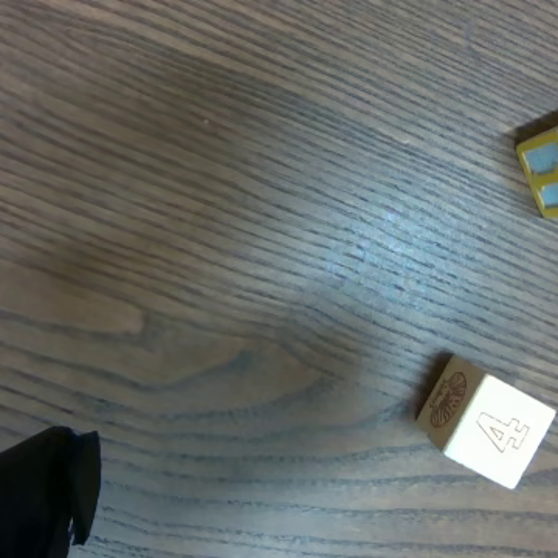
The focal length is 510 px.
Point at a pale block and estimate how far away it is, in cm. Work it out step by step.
Location: (484, 420)
Opposite edges: (460, 463), (504, 383)
Size in the image = √((504 - 460)² + (463 - 383)²) = 91 px
Physical size ≈ 3.0 cm
Depth = focal length × physical size / size in the image = 510 × 3.0 / 91 = 16.8 cm
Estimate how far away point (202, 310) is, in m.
0.177
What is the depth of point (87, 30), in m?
0.166
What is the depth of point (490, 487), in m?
0.197
